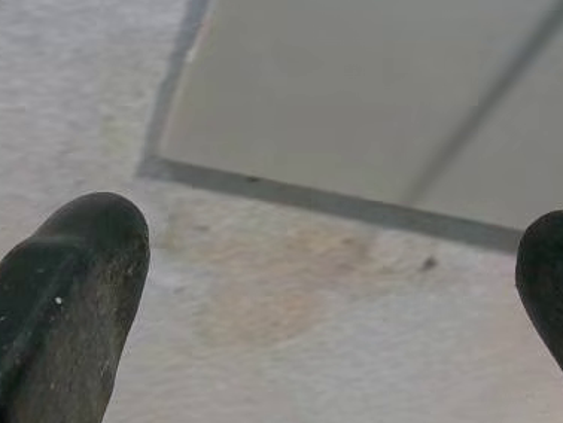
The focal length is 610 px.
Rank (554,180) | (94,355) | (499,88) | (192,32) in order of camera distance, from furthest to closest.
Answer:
(554,180) > (499,88) > (192,32) > (94,355)

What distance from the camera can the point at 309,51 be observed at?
146mm

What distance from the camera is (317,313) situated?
0.661ft

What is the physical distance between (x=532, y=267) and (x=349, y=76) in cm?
7.4

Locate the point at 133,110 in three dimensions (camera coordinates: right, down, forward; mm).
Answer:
(-36, -24, 145)

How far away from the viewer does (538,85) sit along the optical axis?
0.552ft

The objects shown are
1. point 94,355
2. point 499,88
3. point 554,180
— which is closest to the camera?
point 94,355

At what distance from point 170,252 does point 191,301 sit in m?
0.020

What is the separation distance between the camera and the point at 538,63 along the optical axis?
6.46 inches

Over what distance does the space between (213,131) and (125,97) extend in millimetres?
23

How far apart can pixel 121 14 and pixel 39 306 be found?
84 mm

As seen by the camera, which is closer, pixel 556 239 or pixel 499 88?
pixel 556 239

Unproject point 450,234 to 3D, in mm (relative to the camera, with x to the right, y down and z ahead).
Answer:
(55, 7, 196)

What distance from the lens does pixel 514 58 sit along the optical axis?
0.161 meters

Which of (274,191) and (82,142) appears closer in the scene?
(82,142)

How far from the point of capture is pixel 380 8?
14.4 cm

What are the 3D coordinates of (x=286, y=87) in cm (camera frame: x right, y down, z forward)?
(0.1, -3.1, 15.0)

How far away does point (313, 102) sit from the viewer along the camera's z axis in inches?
6.07

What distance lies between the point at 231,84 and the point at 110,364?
80 millimetres

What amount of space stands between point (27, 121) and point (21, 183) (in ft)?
0.056

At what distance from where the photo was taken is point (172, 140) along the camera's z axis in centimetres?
15.1

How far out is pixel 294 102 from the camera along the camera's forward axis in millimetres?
153

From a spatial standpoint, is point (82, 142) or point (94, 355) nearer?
point (94, 355)
